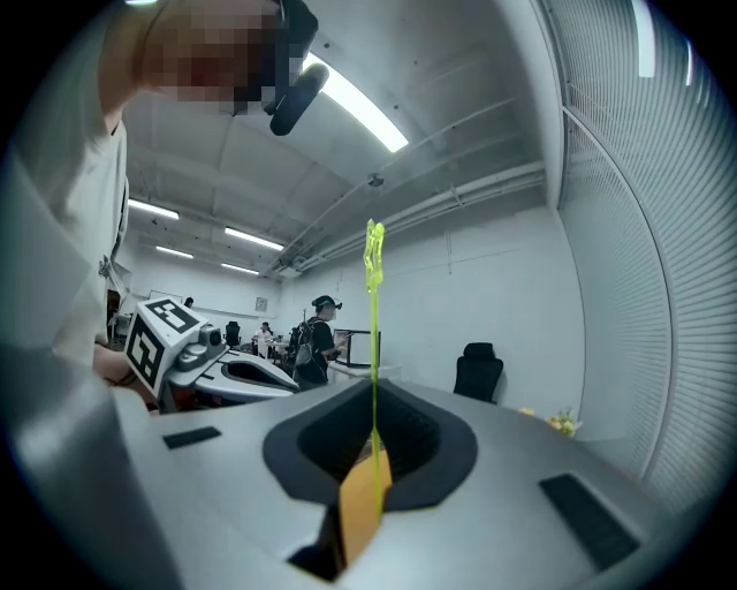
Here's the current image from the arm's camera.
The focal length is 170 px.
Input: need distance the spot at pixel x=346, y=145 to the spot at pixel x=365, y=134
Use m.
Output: 0.354m.
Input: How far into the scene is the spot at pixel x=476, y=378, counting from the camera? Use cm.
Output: 164.4cm.
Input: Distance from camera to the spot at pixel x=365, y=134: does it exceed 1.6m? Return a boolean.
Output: True
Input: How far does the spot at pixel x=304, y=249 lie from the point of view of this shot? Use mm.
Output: 4595mm.
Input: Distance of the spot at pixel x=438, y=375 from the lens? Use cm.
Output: 213.5cm.
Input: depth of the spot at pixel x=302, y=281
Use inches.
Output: 224.6in.
